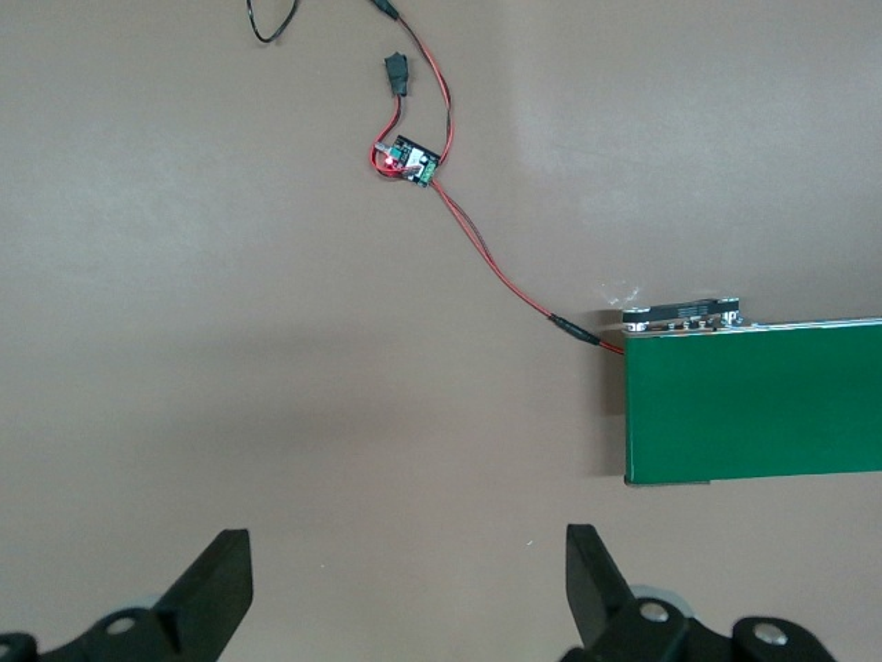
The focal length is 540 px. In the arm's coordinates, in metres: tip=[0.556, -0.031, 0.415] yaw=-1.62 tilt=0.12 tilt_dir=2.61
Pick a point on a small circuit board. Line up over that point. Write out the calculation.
Small circuit board: at (411, 157)
Where the gripper would land: (457, 319)
Error right in the picture ≈ -0.043 m
Error up in the picture ≈ 0.168 m
Picture right, in the arm's axes = (cos(yaw), sin(yaw)) = (cos(-1.62), sin(-1.62)) = (-0.049, -0.999)
Picture up, in the arm's axes = (-sin(yaw), cos(yaw)) = (0.999, -0.049)
Move = error right * picture right + error up * picture up = -0.043 * (-0.049, -0.999) + 0.168 * (0.999, -0.049) = (0.170, 0.035) m
New position = tip + move = (0.556, -0.031) + (0.170, 0.035) = (0.726, 0.004) m
Distance to move = sqrt(0.170^2 + 0.035^2) = 0.174 m
Already lined up (within 0.02 m)? 0.174 >= 0.02, so no
